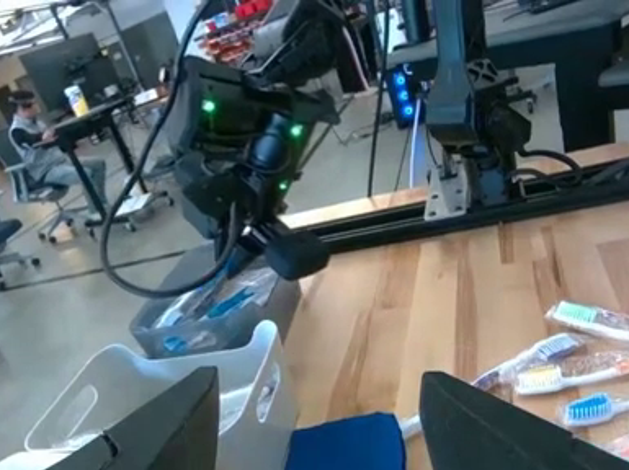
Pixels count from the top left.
If the gripper moves 0.1 m in the direction it points, is it still short of the toothbrush seen at <597, 408>, or not? Format: JSON
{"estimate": true}

how far is the toothbrush seen at <597, 408> off the gripper line vertically in the hand cam
Use m. Roughly is fine. Format: JSON Use signs: + is up.
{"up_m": -0.13}

How far left or right should I steer the arm to line up with the toothbrush seen at <597, 408>, in m? Roughly is fine. Format: JSON Count right as positive.
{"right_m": 0.20}

